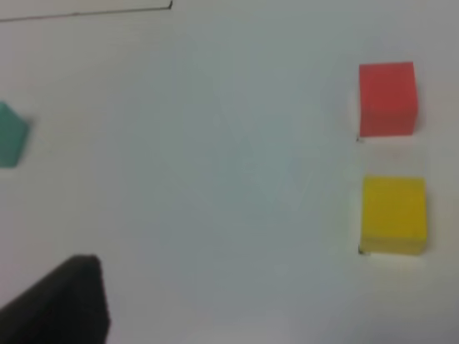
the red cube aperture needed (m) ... 0.04
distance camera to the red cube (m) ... 0.37
